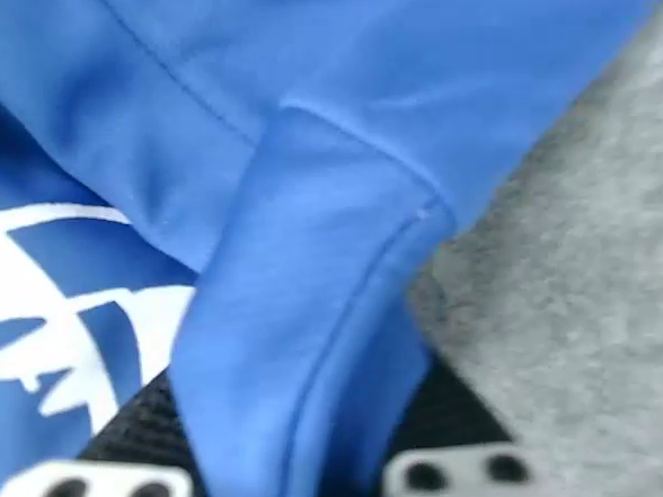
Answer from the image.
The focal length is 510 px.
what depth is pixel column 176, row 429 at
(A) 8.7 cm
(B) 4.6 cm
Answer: A
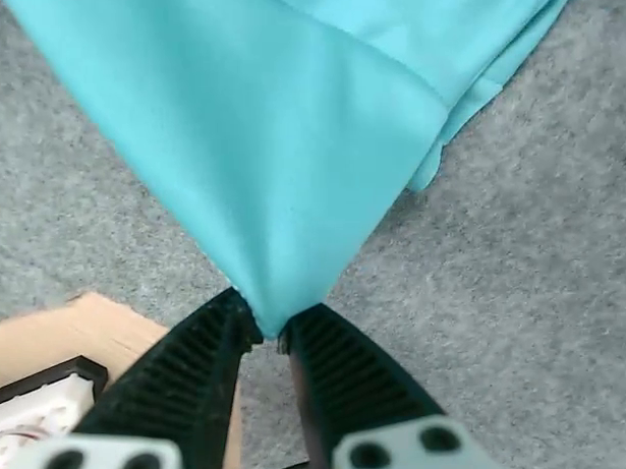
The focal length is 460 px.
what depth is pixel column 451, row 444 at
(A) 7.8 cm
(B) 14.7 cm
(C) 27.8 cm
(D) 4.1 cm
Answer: A
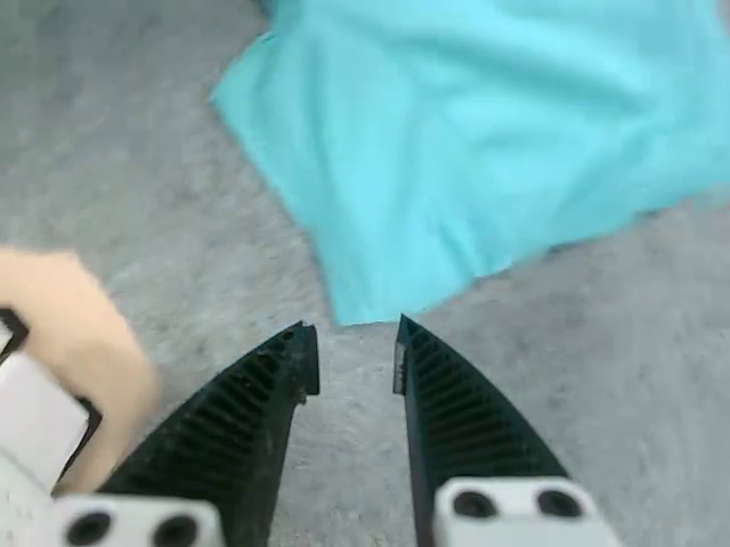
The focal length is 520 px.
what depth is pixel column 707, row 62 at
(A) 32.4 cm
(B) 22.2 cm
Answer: B
